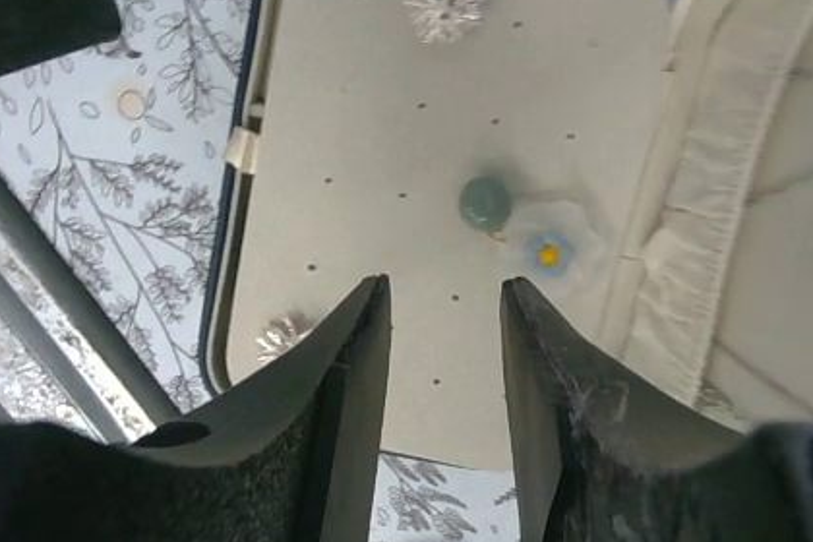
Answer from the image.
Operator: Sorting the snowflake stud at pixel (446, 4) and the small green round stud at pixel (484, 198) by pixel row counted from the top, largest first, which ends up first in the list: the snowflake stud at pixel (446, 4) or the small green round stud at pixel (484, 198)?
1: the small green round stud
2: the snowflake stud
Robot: 1
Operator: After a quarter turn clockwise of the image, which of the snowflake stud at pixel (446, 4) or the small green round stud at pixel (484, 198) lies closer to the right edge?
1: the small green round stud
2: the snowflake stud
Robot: 2
